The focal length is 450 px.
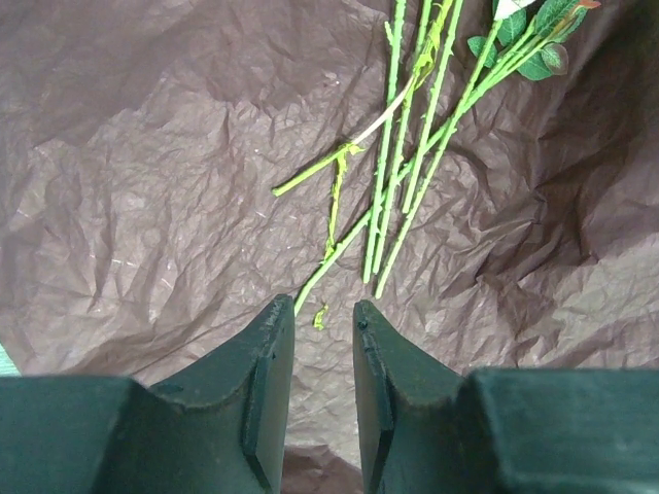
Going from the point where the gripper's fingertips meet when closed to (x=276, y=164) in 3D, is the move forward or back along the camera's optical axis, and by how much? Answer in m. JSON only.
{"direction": "forward", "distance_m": 0.146}

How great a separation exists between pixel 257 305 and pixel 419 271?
0.142 metres

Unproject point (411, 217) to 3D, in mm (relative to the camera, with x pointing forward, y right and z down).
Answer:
(348, 64, -23)

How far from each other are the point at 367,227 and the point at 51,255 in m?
0.210

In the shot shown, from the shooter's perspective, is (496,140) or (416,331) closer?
(496,140)

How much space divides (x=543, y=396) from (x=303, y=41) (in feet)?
0.932

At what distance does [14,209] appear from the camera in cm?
24.7

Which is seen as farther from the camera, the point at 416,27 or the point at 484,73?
the point at 484,73

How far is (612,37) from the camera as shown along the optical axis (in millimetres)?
360

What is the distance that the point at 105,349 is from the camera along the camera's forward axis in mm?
293

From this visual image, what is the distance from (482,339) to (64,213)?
13.20 inches

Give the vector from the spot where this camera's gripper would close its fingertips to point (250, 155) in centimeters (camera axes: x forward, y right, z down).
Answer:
(13.8, -4.8, -7.8)

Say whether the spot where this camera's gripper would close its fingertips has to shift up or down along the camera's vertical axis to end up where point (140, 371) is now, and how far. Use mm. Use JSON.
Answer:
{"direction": "down", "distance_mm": 67}

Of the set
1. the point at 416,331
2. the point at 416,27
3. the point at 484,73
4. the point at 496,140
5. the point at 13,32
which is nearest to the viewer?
the point at 13,32

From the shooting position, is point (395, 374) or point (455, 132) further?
point (455, 132)

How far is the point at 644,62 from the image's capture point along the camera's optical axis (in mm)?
335

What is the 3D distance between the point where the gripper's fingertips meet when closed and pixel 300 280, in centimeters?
18.7

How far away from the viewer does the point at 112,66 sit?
0.801 ft

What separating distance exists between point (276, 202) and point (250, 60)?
90 millimetres

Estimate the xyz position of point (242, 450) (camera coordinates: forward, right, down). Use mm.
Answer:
(59, -12, 27)

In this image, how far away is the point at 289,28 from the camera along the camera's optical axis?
0.899 ft

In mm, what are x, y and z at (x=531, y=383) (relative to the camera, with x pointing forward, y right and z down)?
(33, 15, 10)

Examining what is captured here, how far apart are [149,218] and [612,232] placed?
32.5cm

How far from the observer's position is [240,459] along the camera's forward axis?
0.058m

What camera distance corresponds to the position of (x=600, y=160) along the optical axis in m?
0.340

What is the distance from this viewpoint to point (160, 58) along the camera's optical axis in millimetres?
252

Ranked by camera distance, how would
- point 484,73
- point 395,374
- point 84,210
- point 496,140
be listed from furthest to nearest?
point 496,140 → point 484,73 → point 84,210 → point 395,374
